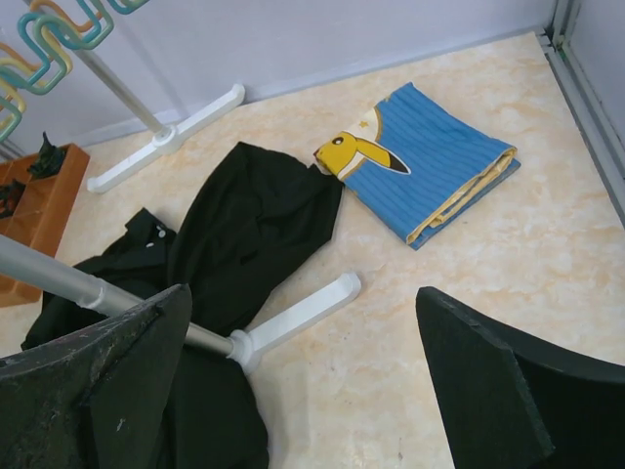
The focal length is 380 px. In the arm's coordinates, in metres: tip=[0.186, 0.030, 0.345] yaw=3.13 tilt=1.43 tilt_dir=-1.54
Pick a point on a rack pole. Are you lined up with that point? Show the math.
Rack pole: pixel (24, 264)
Going straight down, the gripper lands at: (399, 406)
Error right in the picture ≈ -0.206 m
Error up in the picture ≈ 0.057 m
Picture right, in the arm's axes = (cos(yaw), sin(yaw)) = (cos(3.13), sin(3.13)) = (-1.000, 0.012)
Picture up, in the arm's axes = (-sin(yaw), cos(yaw)) = (-0.012, -1.000)
Move = error right × picture right + error up × picture up = -0.206 × (-1.000, 0.012) + 0.057 × (-0.012, -1.000) = (0.205, -0.059) m
Goal = tip + move = (0.186, 0.030) + (0.205, -0.059) = (0.391, -0.029) m
Distance to move = √(0.205² + (-0.059)²) = 0.213 m
Lined up (within 0.02 m)? 0.213 ≥ 0.02, so no
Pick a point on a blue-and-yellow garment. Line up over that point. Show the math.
Blue-and-yellow garment: pixel (413, 161)
Going straight down, the gripper lands at: (399, 406)
Error right in the picture ≈ 0.062 m
Error up in the picture ≈ 0.318 m
Picture right, in the arm's axes = (cos(yaw), sin(yaw)) = (cos(3.13), sin(3.13)) = (-1.000, 0.012)
Picture up, in the arm's axes = (-sin(yaw), cos(yaw)) = (-0.012, -1.000)
Move = error right × picture right + error up × picture up = 0.062 × (-1.000, 0.012) + 0.318 × (-0.012, -1.000) = (-0.066, -0.317) m
Goal = tip + move = (0.186, 0.030) + (-0.066, -0.317) = (0.120, -0.287) m
Distance to move = √((-0.066)² + (-0.317)²) = 0.324 m
Lined up to begin with (within 0.02 m)? 0.324 ≥ 0.02, so no
